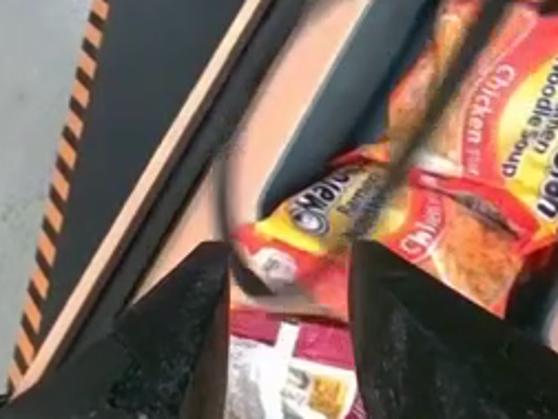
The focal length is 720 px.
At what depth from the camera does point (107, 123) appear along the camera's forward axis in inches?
53.80

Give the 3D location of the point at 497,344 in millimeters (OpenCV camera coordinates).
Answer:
(22, 13, 75)

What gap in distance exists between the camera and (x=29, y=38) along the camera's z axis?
1.50 meters

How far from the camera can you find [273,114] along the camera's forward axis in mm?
441

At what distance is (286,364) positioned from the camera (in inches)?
12.05

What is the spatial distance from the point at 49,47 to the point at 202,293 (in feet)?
4.99

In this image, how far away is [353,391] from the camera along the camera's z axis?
1.009 feet

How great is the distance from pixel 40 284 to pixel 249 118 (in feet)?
3.38

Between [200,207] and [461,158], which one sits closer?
[461,158]

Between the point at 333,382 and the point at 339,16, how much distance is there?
23.3 centimetres

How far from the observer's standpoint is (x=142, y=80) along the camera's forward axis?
136.2cm

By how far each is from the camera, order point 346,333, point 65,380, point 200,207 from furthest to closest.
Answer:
point 200,207 → point 346,333 → point 65,380

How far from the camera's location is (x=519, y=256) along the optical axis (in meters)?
0.34

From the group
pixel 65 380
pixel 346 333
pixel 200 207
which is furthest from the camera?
pixel 200 207

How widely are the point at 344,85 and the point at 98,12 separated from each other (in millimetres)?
1151

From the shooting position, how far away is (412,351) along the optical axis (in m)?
0.08

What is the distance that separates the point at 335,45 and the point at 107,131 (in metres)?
1.00

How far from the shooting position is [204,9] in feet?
4.43

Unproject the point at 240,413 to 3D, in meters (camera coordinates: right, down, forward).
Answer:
(-0.019, 0.094, 0.343)

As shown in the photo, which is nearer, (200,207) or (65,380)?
(65,380)

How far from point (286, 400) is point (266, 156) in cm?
16.4

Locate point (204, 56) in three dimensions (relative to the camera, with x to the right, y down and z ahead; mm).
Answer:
(-142, -289, 1330)

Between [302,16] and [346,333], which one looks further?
[302,16]
